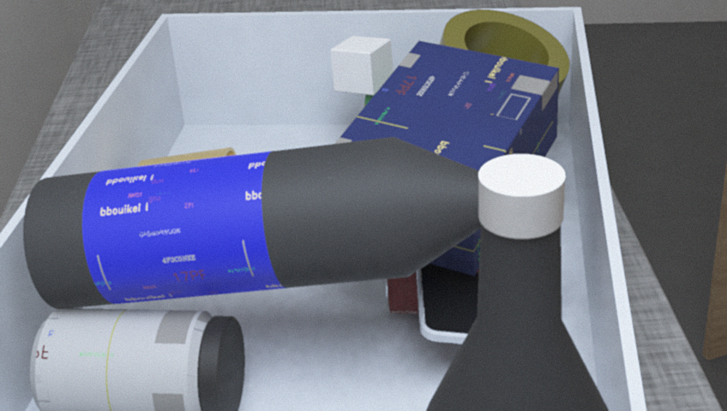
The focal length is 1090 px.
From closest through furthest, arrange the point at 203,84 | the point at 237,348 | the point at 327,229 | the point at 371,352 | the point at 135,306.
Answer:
the point at 327,229, the point at 237,348, the point at 371,352, the point at 135,306, the point at 203,84

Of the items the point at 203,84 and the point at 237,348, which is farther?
the point at 203,84

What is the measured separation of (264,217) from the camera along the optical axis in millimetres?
653

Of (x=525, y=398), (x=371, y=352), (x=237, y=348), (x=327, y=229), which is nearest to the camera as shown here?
(x=525, y=398)

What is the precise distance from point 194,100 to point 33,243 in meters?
0.439

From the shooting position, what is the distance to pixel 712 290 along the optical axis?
1.678 metres

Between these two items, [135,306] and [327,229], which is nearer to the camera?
[327,229]

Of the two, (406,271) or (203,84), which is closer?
(406,271)

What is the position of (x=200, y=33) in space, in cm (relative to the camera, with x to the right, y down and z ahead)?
(-15.8, -16.7, 106.0)

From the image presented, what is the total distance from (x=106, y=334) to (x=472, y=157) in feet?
0.878

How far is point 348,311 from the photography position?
82.2cm

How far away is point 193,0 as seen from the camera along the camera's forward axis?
1.444 m

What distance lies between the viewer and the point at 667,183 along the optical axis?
2224mm

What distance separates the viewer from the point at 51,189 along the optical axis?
69.5 centimetres

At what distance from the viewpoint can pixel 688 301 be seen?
187.7cm

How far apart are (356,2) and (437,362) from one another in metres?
0.737

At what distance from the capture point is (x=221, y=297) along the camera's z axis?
33.37 inches

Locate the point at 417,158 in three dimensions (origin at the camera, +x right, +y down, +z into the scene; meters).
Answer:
(0.033, -0.028, 0.658)

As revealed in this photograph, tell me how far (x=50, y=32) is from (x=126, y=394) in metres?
1.199

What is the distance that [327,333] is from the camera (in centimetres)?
80.0

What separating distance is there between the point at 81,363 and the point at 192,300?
0.555 feet

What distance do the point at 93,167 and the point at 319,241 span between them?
0.292m

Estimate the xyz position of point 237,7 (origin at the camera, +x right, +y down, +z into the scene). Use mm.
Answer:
(-163, -256, 1411)
